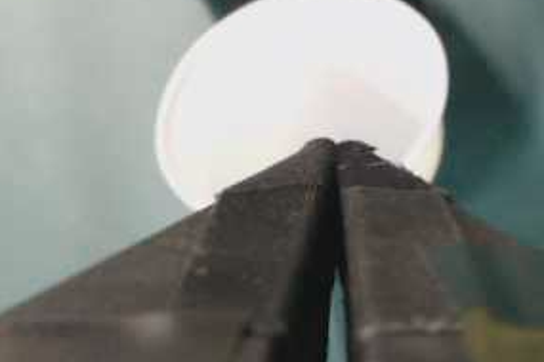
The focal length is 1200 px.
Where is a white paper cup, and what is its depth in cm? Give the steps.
Pixel: (336, 61)
Opposite edges: (158, 108), (448, 73)
Apparent size = sqrt((448 - 158)**2 + (108 - 73)**2) = 292 px
Real size ~ 8.0 cm
Depth = focal length * real size / apparent size = 1200 * 8.0 / 292 = 32.9 cm
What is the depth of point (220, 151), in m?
0.35
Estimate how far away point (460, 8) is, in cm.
41.0
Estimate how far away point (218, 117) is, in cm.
34.8
